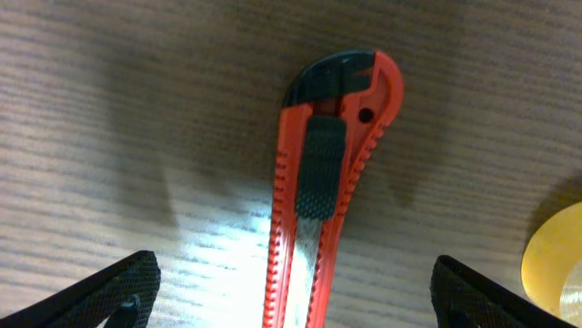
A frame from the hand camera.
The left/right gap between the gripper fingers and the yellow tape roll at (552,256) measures 0.100 meters to the right.
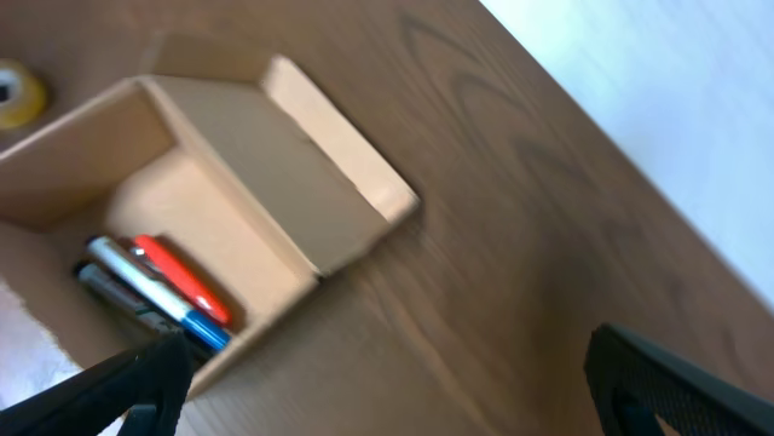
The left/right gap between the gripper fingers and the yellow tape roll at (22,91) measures 0.315 meters to the left.
